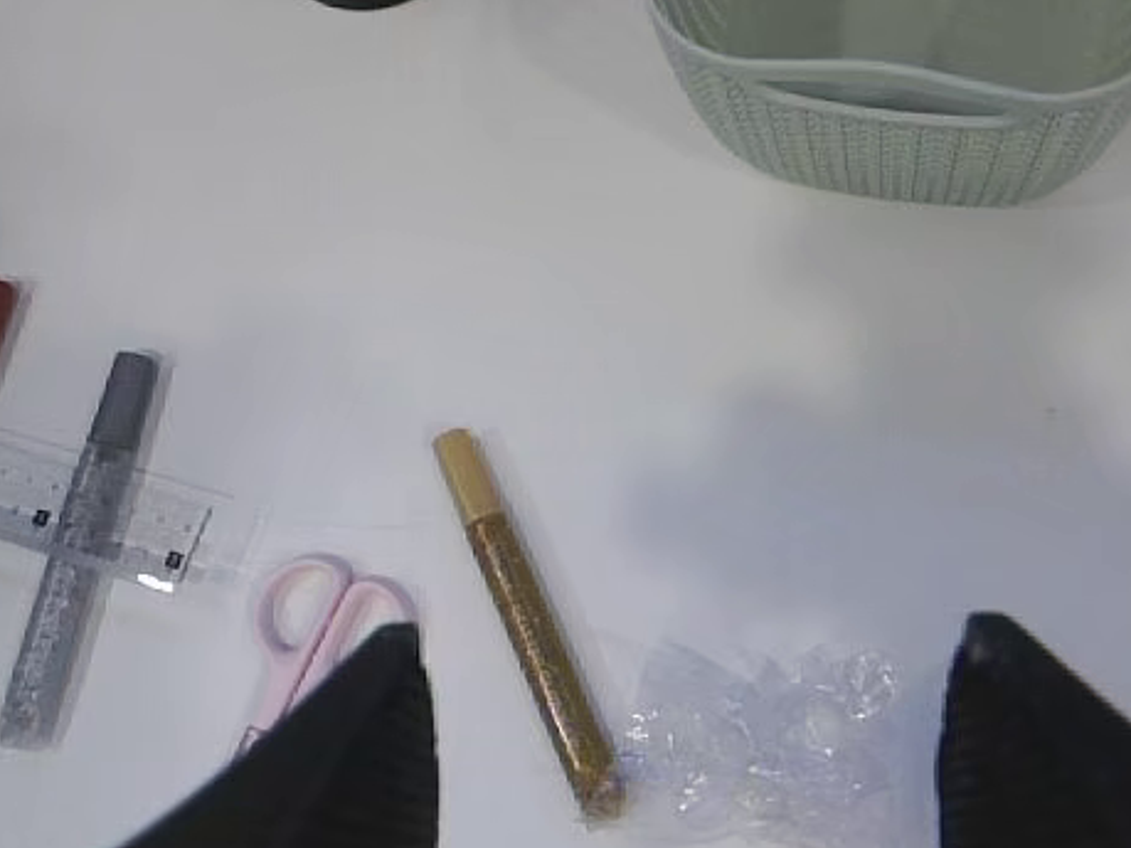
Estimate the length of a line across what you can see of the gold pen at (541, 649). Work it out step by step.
Real size ~ 12.8 cm
Opposite edges: (448, 432), (613, 815)
Size in the image = sqrt((613 - 448)**2 + (815 - 432)**2) = 417 px
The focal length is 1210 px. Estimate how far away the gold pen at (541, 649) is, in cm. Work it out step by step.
Depth = focal length * real size / size in the image = 1210 * 12.8 / 417 = 37.1 cm
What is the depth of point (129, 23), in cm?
47.1
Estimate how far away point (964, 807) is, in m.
0.11
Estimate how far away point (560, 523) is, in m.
0.39
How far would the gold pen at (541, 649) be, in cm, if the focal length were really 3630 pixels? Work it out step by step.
Depth = focal length * real size / size in the image = 3630 * 12.8 / 417 = 111.4 cm
